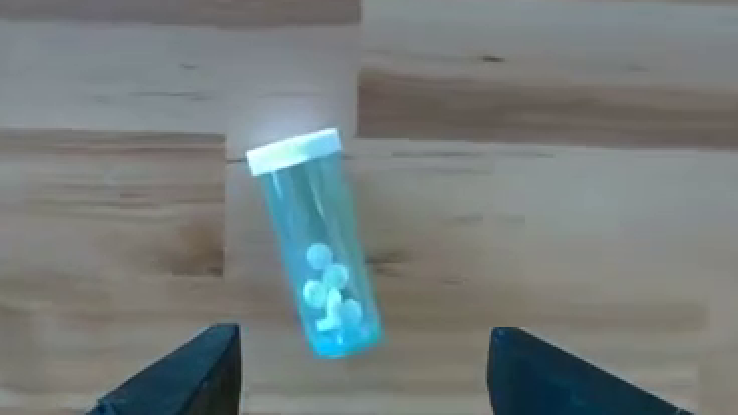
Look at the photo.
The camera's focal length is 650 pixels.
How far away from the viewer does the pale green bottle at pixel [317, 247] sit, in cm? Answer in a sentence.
The pale green bottle at pixel [317, 247] sits 19.0 cm from the camera.

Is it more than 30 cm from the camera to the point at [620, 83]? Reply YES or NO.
NO.

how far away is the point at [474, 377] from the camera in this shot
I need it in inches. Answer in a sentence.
From where the picture was taken, the point at [474, 377] is about 8.4 in away.

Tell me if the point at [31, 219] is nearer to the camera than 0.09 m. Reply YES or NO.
NO.

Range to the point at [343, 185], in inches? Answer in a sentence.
From the lens, the point at [343, 185] is about 7.5 in away.

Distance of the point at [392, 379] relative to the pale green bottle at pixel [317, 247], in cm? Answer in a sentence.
The real-world distance between the pale green bottle at pixel [317, 247] and the point at [392, 379] is approximately 5.4 cm.

